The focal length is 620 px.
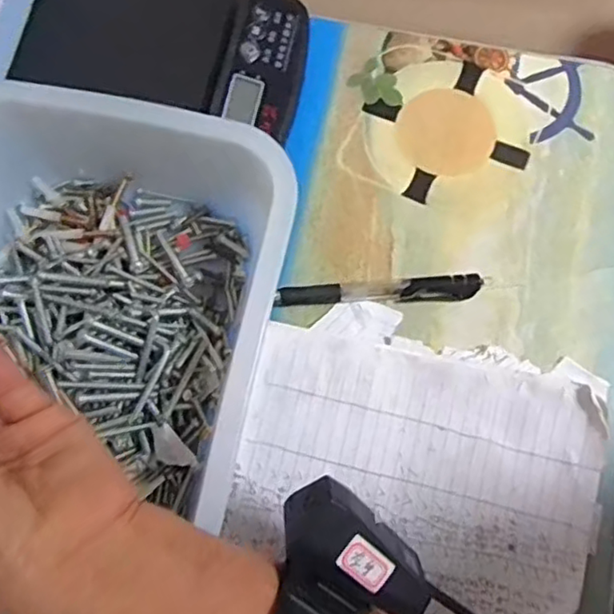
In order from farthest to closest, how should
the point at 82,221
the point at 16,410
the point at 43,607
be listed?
1. the point at 82,221
2. the point at 16,410
3. the point at 43,607

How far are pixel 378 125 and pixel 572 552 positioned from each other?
0.281m

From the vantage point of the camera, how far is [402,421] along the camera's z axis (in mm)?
360

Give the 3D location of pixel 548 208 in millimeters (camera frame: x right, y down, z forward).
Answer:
(154, -63, 397)

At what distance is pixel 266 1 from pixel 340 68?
66 mm

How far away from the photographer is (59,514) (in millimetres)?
236

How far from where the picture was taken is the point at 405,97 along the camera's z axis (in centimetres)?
41.8

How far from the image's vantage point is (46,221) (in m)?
0.391

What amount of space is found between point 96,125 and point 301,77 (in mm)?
140

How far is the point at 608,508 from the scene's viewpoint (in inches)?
13.83

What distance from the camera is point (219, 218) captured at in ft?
1.288

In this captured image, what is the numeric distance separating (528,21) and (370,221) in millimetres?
841

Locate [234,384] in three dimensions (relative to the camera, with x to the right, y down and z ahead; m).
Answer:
(-0.036, 0.038, 0.310)

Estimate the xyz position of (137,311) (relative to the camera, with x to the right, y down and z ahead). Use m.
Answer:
(-0.099, 0.003, 0.361)

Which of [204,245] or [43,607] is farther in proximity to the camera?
[204,245]

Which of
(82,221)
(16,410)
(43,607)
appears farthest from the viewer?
(82,221)

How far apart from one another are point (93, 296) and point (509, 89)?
11.79 inches

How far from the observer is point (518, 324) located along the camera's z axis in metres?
0.380

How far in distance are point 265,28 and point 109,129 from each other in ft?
0.434

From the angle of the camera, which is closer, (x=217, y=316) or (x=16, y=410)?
(x=16, y=410)

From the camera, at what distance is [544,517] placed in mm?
339

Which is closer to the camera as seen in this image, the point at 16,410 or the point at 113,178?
the point at 16,410

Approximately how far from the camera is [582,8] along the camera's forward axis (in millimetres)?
1042
